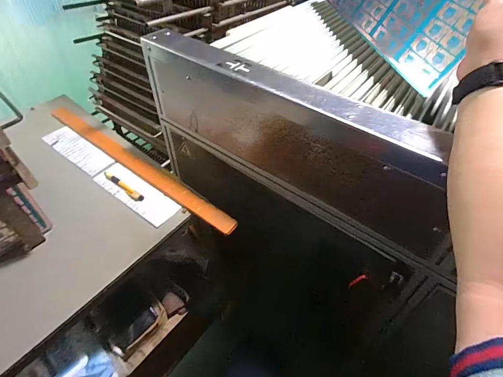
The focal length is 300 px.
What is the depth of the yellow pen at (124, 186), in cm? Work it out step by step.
Edge pixels: (104, 173), (142, 201)
True size across the line of sight ≈ 9.8 cm
Size in pixels = √((142 − 104)² + (201 − 173)²) = 47 px
Distance from the camera = focal length × true size ÷ size in pixels = 300 × 9.8 ÷ 47 = 62.6 cm
